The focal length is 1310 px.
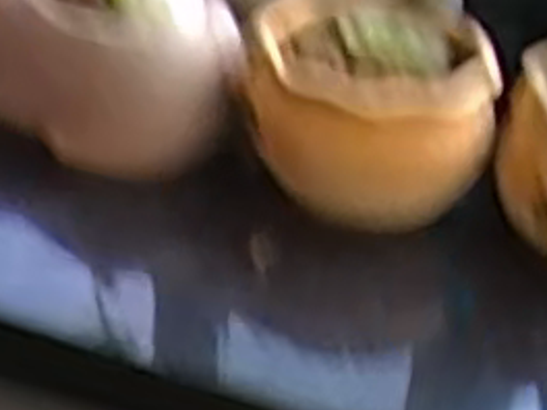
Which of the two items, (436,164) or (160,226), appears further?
(160,226)

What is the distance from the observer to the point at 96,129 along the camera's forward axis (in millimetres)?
534

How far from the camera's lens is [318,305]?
21.96 inches

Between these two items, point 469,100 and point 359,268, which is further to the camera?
point 359,268

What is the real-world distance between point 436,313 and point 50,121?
179mm

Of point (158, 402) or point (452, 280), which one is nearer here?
point (158, 402)

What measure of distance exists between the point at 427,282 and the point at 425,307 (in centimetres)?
1.1

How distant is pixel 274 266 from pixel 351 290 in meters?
0.034

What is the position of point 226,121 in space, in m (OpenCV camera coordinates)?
(-0.019, -0.035, 0.541)

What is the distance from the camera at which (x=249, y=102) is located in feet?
1.716

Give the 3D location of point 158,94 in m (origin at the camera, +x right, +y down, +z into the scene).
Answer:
(-0.046, -0.045, 0.529)

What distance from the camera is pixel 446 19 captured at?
1.886 feet

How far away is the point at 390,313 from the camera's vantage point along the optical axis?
0.552 m

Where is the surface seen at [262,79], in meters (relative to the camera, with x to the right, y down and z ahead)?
(-0.004, -0.049, 0.513)

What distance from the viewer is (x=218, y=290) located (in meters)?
0.574

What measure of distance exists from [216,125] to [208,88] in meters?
0.020

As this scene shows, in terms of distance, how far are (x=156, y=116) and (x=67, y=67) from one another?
1.60 inches

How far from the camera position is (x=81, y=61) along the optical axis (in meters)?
0.521

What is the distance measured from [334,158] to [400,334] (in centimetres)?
10.0

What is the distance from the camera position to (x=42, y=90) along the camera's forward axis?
0.528 metres

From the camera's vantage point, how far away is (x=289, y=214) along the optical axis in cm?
54.4
